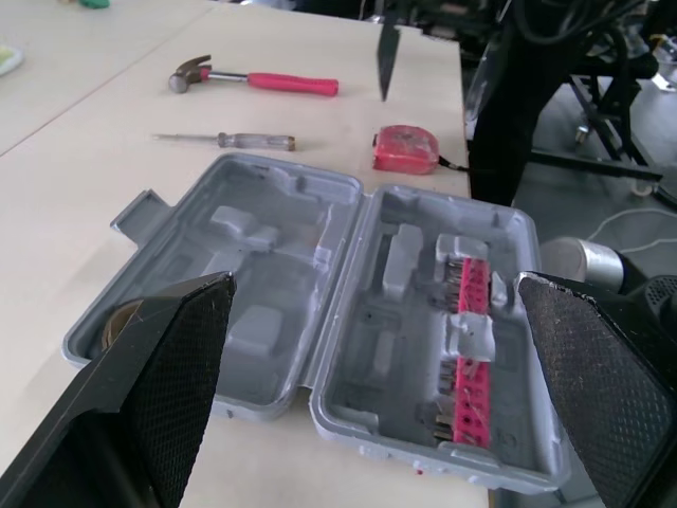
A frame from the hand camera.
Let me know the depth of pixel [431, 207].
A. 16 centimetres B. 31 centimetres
B
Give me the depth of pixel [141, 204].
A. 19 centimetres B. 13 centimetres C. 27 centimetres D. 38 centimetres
C
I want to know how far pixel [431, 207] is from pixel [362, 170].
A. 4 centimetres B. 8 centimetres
B
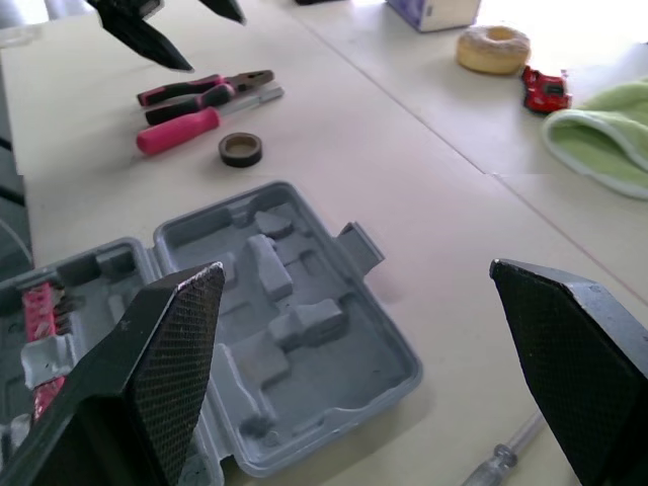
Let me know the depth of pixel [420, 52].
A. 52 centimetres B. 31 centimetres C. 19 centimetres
A
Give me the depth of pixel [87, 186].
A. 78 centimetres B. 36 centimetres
B
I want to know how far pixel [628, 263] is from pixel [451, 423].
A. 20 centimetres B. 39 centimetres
A
